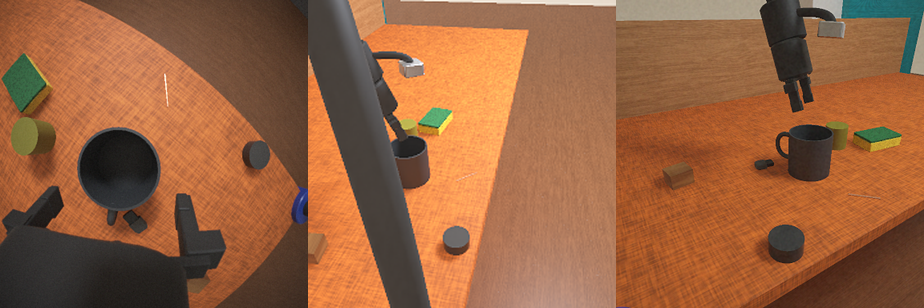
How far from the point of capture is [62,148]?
0.828ft

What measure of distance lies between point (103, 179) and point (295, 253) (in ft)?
6.143

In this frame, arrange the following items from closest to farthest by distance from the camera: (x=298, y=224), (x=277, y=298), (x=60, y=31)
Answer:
(x=60, y=31)
(x=298, y=224)
(x=277, y=298)

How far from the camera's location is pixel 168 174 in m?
0.269

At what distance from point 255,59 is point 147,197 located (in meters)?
1.224

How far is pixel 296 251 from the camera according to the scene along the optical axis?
1028 millimetres

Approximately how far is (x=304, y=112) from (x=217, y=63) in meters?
0.850

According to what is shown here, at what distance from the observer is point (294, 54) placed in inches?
36.67

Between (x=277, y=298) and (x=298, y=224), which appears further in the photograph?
(x=277, y=298)

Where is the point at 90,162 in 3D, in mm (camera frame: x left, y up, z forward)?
(83, -11, 213)

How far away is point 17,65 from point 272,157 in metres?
0.517

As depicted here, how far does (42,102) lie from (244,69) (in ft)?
3.641

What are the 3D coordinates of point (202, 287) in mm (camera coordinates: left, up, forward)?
(-96, -265, 254)

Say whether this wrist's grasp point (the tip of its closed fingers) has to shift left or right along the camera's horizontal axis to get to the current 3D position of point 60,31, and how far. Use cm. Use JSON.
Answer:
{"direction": "left", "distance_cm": 15.5}

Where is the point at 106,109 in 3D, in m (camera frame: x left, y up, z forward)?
(0.076, 0.071, 0.256)

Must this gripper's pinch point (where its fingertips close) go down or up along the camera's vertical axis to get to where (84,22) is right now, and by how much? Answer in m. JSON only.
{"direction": "up", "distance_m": 0.293}

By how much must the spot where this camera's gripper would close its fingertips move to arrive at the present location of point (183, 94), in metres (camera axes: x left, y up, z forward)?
(-0.078, 0.132, 0.144)

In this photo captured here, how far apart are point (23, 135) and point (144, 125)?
0.611ft

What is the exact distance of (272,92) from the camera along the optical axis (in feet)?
3.014

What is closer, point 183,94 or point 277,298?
point 183,94

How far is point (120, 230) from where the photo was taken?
0.267 m

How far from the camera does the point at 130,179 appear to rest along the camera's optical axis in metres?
0.260

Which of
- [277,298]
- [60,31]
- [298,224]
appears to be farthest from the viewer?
[277,298]

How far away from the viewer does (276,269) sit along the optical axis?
1013 mm

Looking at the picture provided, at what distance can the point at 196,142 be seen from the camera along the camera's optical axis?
0.270 metres

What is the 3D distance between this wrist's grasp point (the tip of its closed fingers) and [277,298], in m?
2.382
